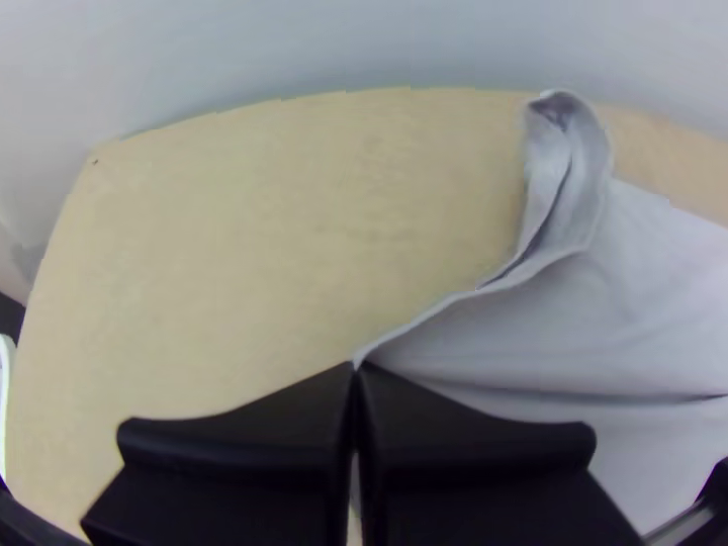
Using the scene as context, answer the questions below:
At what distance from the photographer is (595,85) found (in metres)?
0.245

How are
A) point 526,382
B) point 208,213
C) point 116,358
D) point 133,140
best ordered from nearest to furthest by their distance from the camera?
point 526,382
point 116,358
point 208,213
point 133,140

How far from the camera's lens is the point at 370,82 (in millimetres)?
265

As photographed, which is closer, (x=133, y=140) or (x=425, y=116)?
(x=425, y=116)

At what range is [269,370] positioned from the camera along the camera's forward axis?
162mm

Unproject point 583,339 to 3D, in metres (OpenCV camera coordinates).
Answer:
(0.114, 0.034, 0.152)

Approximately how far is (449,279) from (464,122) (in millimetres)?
125

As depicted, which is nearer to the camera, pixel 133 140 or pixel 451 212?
pixel 451 212

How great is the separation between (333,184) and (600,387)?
0.629 feet

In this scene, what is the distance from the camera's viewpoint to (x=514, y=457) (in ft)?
0.120

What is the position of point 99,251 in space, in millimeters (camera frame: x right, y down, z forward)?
(-204, -18, 213)

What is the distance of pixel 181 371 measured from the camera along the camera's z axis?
0.165 meters

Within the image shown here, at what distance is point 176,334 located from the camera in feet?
0.575

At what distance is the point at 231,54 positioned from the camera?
23.0 cm

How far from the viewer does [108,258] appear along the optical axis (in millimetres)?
208

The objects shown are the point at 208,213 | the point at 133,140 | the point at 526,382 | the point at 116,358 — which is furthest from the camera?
the point at 133,140

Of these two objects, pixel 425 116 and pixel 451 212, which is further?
pixel 425 116

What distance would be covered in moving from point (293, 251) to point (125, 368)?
12.7 centimetres

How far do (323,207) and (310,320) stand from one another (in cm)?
6.9

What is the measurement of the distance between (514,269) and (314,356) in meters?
0.110

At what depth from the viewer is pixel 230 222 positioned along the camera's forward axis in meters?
0.206

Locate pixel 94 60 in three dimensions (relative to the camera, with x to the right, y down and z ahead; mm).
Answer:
(-239, -194, 197)

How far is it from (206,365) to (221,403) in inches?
0.90
